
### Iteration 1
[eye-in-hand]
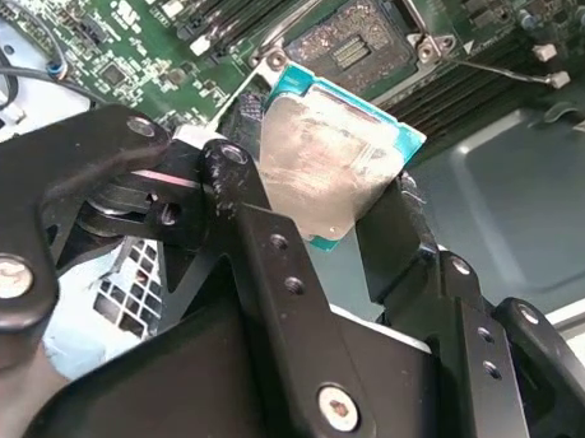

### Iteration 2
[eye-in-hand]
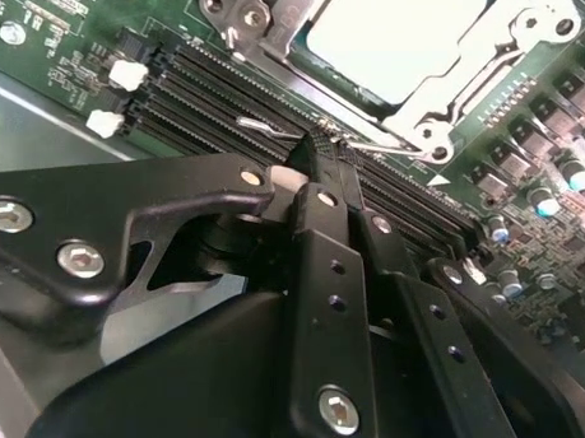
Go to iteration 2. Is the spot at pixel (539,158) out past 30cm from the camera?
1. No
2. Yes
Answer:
1.
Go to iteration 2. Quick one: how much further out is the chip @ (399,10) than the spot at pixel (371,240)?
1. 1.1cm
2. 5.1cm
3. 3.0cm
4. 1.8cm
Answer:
3.
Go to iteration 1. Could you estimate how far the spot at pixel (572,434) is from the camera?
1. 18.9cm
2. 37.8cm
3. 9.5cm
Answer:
3.
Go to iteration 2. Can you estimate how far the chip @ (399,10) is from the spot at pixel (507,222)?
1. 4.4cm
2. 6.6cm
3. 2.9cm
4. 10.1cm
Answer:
4.
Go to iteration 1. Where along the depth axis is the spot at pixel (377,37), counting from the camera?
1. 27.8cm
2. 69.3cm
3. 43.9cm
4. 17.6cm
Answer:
1.
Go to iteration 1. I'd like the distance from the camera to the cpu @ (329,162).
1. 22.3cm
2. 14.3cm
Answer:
2.
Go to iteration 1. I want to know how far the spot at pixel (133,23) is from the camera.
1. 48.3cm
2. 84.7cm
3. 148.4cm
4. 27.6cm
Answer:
4.
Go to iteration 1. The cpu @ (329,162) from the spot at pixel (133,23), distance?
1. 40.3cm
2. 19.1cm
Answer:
2.
